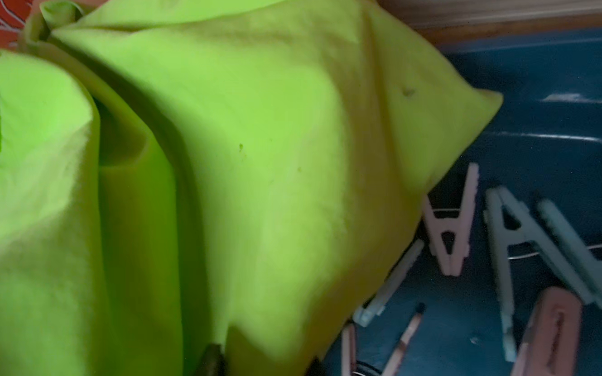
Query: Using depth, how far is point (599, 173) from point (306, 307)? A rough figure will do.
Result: 0.17 meters.
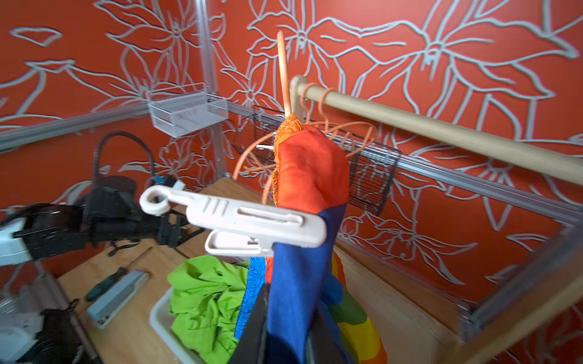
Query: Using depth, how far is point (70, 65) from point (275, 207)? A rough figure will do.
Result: 0.82 meters.
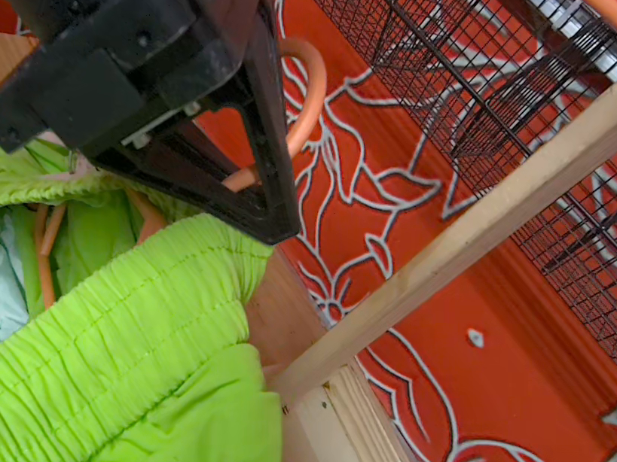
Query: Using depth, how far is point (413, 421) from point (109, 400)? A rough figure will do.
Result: 0.55 meters.
